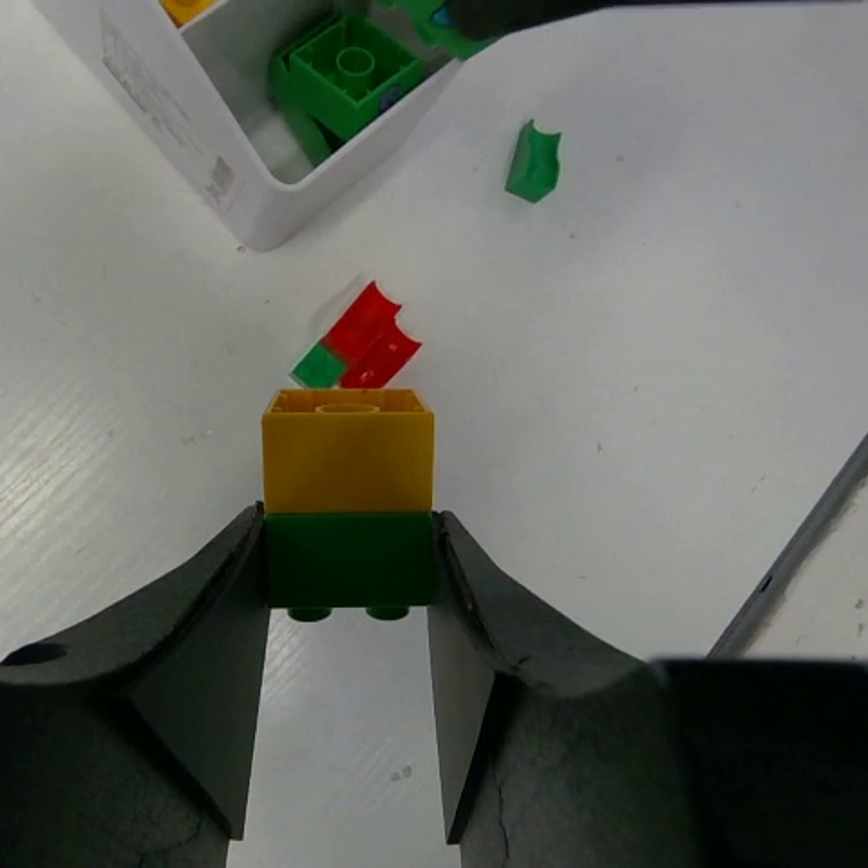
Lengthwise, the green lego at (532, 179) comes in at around 3.1 centimeters.
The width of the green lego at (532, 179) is 2.0 centimeters.
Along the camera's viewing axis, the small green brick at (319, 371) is 27.7 centimeters out.
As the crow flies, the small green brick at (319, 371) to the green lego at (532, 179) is 12.7 centimeters.
